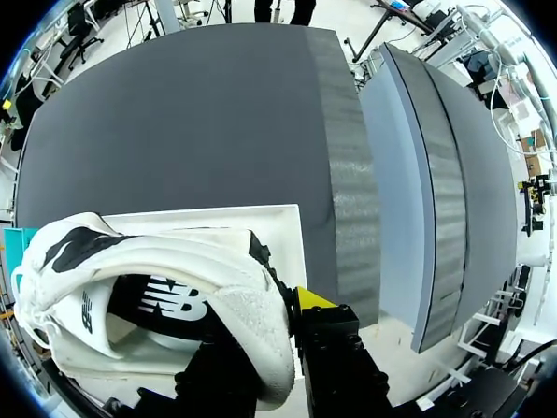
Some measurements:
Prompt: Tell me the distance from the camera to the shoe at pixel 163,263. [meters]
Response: 0.068 meters

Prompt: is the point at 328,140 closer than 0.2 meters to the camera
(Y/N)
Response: N

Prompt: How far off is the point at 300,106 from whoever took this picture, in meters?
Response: 0.443 meters

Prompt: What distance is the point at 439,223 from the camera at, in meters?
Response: 0.482 meters

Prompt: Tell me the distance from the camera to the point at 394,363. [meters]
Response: 1.177 meters

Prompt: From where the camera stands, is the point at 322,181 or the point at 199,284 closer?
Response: The point at 199,284

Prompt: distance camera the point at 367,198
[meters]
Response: 0.442 meters

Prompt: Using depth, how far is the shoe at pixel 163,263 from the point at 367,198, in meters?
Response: 0.459 meters

